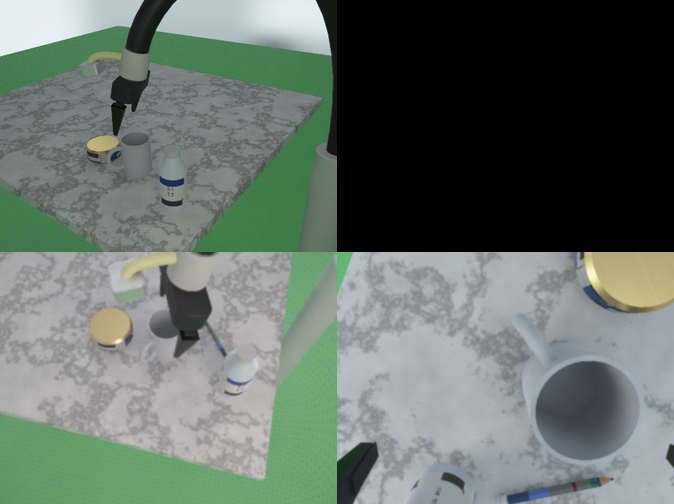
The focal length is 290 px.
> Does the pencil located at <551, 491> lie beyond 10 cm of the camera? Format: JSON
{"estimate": true}
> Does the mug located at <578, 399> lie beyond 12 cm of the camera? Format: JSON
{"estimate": true}
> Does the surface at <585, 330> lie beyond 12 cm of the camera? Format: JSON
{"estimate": true}
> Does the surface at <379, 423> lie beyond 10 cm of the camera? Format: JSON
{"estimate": true}
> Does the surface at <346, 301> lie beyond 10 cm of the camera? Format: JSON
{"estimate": true}
